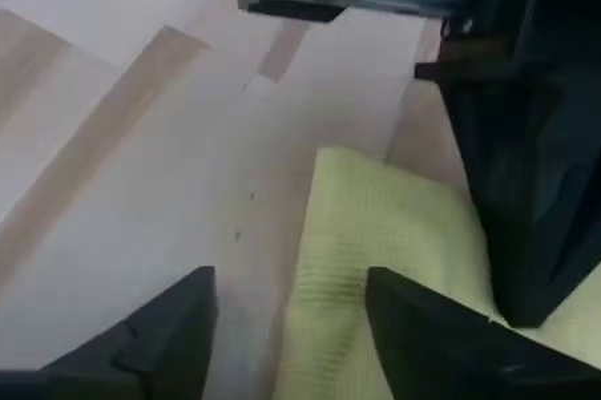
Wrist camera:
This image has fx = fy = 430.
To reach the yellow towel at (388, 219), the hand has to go right.
